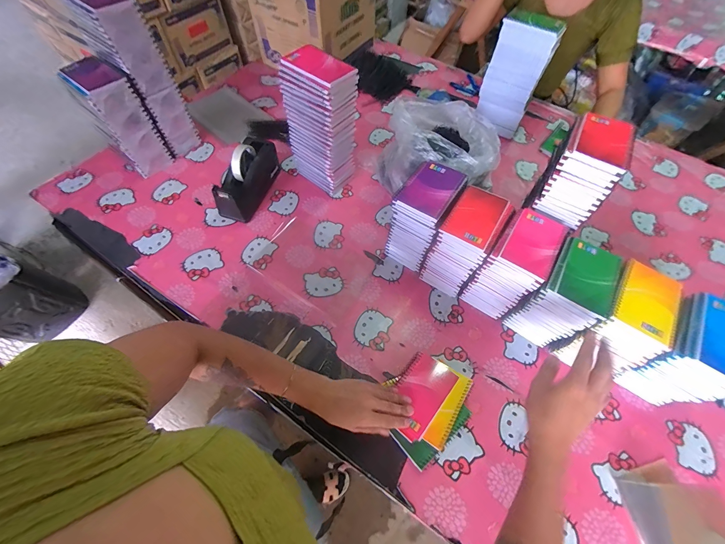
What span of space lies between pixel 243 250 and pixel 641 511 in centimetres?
87.6

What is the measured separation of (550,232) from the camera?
1.806ft

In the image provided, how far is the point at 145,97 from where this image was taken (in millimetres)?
737

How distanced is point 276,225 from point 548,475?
691 mm

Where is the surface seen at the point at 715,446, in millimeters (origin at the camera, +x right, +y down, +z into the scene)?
(636, 314, 555)

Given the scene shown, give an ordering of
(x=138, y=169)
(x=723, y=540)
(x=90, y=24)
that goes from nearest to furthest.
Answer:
1. (x=723, y=540)
2. (x=90, y=24)
3. (x=138, y=169)

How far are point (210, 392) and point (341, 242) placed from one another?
1.084m

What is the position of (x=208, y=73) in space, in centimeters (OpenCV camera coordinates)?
(-110.7, -142.4, 221.0)

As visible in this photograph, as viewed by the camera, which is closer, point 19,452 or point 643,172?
point 19,452

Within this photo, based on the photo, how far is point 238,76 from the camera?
1121mm

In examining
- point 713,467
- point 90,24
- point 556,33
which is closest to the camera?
point 713,467

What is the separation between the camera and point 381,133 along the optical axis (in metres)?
0.962

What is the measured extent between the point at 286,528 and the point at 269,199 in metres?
0.702

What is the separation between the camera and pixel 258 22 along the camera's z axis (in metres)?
1.047

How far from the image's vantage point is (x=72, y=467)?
17.5 centimetres

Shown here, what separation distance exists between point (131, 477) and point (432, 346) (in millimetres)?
517

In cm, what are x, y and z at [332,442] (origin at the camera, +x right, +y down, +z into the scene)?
(-5.2, 30.3, 54.7)

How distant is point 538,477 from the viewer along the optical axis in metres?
0.362

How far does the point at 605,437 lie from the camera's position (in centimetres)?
55.3

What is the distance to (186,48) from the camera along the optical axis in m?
2.072

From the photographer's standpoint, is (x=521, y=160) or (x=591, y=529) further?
(x=521, y=160)

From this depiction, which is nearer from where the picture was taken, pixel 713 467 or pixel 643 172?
pixel 713 467

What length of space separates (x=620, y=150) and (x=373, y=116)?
689 millimetres
